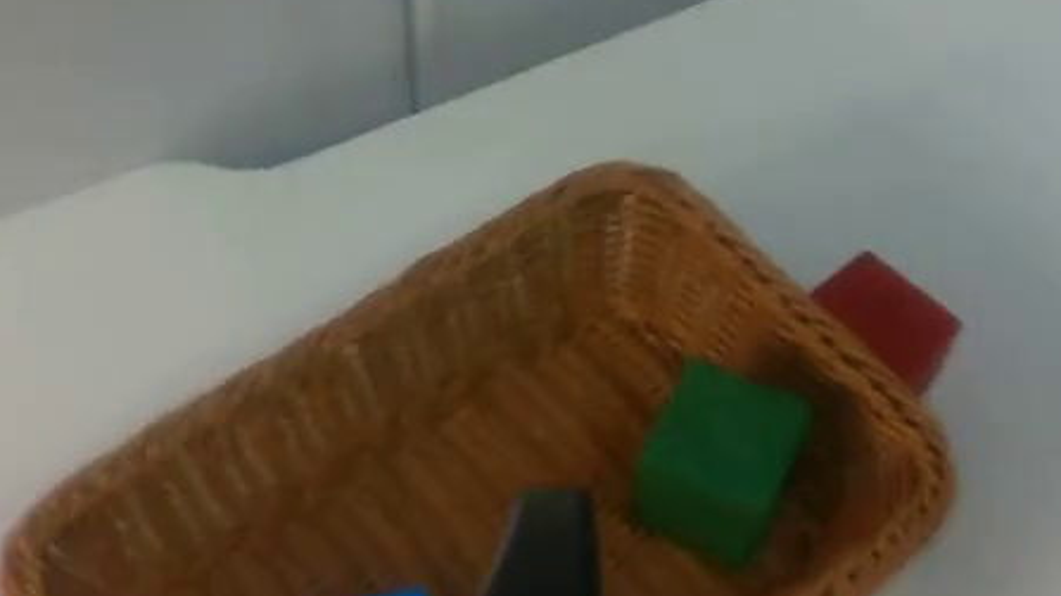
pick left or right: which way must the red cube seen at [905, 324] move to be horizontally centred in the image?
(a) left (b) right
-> a
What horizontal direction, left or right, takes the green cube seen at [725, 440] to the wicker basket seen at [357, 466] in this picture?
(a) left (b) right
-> a
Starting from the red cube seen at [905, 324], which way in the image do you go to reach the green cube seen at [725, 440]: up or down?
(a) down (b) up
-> a
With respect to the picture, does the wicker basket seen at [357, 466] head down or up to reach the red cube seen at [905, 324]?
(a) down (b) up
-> b
